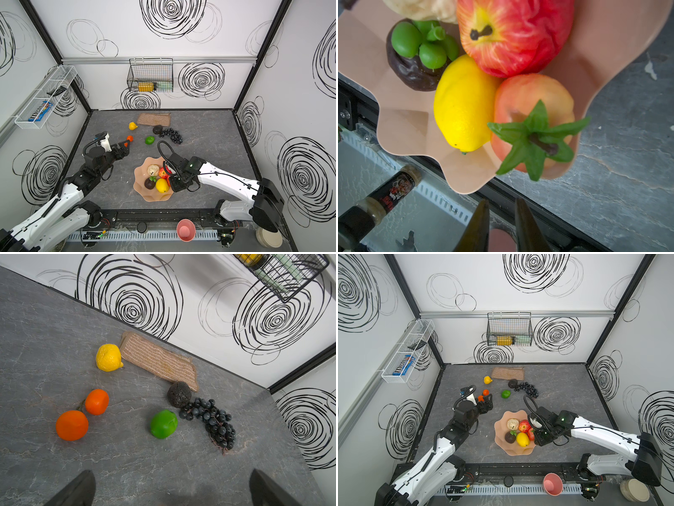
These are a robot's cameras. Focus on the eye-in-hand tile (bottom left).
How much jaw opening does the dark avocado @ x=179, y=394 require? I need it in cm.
I'd estimate 5.9 cm.
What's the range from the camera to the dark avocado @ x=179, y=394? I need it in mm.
Looks like 393 mm.
